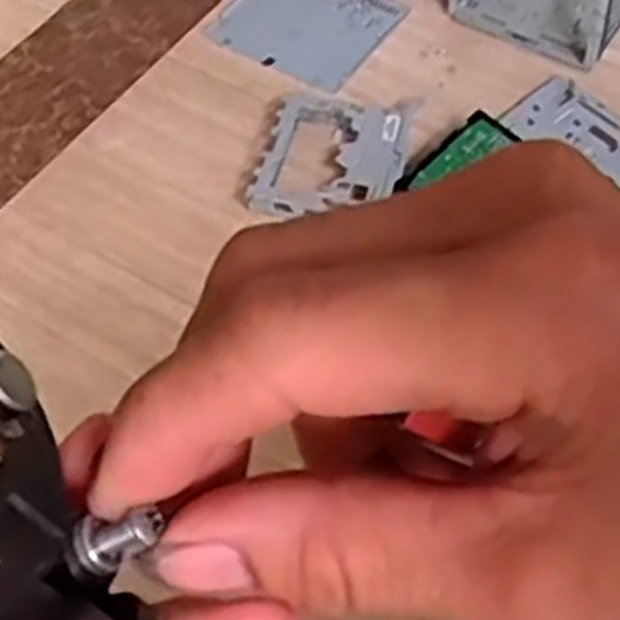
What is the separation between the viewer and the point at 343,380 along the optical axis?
14.5 centimetres

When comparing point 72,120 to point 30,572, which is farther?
point 72,120

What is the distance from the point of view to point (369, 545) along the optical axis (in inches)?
6.48

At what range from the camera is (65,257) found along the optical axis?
0.945 meters

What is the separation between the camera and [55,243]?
950mm

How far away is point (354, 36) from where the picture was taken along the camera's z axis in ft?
3.461

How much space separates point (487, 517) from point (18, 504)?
0.237 feet

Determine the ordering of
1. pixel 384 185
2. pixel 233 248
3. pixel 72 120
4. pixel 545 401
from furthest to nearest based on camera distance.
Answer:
pixel 72 120, pixel 384 185, pixel 233 248, pixel 545 401

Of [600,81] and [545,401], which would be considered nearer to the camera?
[545,401]

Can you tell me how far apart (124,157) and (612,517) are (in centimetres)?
90.6

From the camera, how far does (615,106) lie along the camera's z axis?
969mm

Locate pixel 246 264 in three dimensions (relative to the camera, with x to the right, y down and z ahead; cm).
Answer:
(-1.0, -0.8, 16.9)

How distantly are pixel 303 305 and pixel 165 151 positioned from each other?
892 mm

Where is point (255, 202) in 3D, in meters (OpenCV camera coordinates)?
(-0.050, -0.100, 0.950)

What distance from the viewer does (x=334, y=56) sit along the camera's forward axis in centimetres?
104.5

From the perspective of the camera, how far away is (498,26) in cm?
104.4

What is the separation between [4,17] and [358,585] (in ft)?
3.524

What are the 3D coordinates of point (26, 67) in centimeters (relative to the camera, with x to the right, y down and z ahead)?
(-29.3, -25.2, 107.8)

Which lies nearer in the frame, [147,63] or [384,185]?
[384,185]

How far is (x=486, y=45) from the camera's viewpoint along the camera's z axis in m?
1.029

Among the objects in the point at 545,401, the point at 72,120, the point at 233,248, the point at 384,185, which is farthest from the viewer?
the point at 72,120

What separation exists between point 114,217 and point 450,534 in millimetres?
838
